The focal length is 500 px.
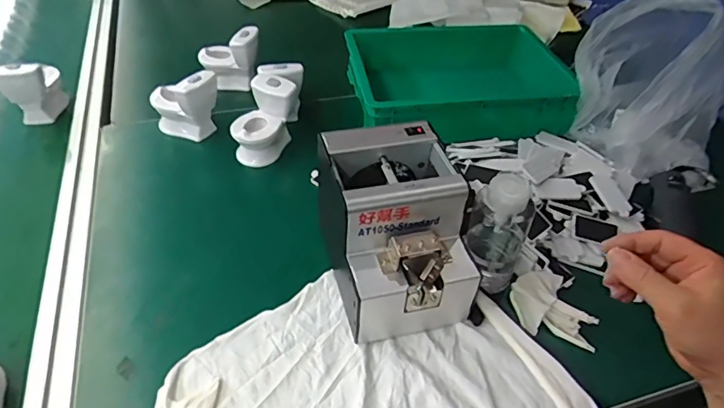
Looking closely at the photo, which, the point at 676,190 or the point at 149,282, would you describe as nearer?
the point at 149,282

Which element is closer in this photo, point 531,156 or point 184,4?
point 531,156

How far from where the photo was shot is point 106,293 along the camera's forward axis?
21.82 inches

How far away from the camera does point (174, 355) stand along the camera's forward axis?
1.648 ft

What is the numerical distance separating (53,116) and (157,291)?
15.03 inches

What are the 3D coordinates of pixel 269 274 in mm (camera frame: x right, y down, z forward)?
(-109, 84, 593)

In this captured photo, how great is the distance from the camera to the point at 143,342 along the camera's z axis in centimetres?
51.2

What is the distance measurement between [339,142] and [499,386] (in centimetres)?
28.9

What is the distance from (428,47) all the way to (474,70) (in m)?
0.100

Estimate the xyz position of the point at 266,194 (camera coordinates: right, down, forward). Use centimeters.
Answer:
(-13.1, -1.4, 68.9)

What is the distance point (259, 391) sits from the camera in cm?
47.0

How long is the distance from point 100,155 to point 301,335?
1.344 ft

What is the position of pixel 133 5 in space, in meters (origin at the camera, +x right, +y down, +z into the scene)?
(-0.644, -0.559, 1.408)

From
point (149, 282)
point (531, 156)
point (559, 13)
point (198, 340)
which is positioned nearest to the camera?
point (198, 340)

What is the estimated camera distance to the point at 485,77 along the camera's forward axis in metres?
0.919

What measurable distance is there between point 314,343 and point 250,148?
0.310 m

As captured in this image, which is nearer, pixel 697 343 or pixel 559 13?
pixel 697 343

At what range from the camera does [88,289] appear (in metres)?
0.551

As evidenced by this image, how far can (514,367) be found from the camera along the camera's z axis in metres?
0.494

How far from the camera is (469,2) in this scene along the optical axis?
3.419ft

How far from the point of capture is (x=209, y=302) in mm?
565

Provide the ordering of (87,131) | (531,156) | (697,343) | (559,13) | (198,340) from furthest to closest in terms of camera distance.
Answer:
1. (559,13)
2. (87,131)
3. (531,156)
4. (198,340)
5. (697,343)

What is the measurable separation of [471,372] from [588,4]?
100.1 cm
